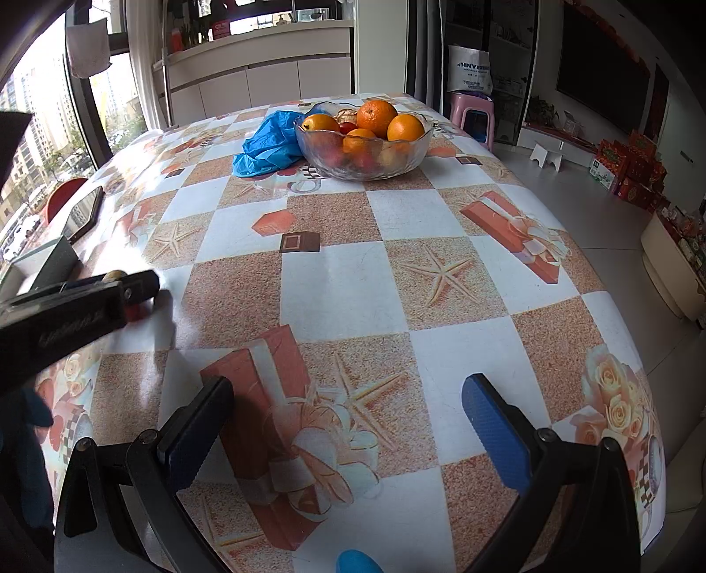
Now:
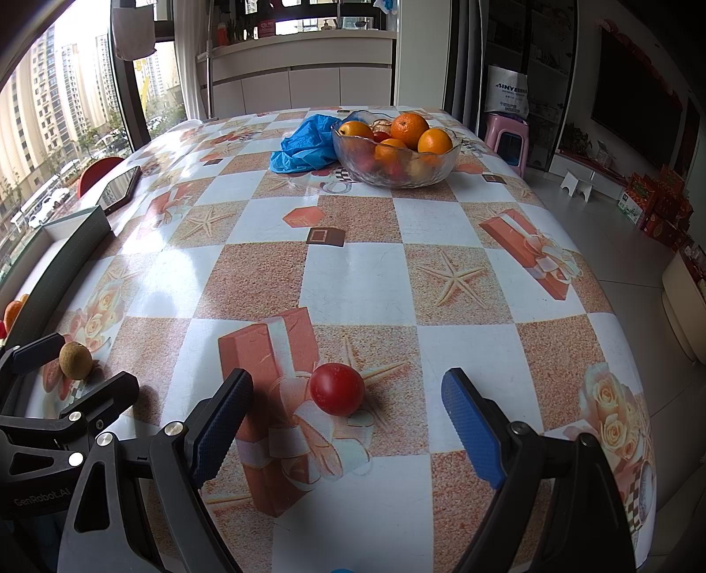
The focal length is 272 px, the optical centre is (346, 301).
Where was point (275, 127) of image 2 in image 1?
[235, 128]
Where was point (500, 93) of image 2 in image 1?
[462, 72]
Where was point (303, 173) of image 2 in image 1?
[268, 175]
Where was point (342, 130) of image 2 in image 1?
[306, 125]
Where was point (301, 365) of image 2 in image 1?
[291, 390]
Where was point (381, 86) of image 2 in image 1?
[341, 75]
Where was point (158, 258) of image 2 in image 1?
hidden
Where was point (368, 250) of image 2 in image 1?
[347, 252]
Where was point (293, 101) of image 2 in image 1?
[253, 100]
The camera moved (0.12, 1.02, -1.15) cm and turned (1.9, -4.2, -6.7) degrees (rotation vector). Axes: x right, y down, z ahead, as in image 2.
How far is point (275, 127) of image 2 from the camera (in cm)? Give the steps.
In image 1: (235, 128)
Lens distortion: too large to triangulate
Estimated depth: about 39.6 cm
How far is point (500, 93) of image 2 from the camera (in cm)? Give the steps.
In image 1: (462, 72)
Lens distortion: too large to triangulate
Estimated depth: about 99.2 cm
